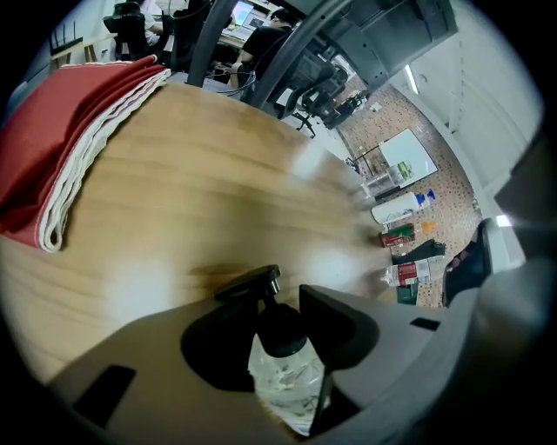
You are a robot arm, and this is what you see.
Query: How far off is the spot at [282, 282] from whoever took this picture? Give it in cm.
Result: Depth: 13.3 cm.
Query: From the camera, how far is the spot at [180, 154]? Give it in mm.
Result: Roughly 112 mm.
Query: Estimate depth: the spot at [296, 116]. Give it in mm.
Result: The depth is 2102 mm.
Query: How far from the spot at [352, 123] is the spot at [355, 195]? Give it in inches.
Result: Looks like 197.3 in.
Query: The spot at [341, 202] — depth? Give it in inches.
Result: The camera is 10.5 in from the spot at [341, 202].
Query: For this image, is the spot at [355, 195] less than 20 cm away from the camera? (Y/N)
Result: N
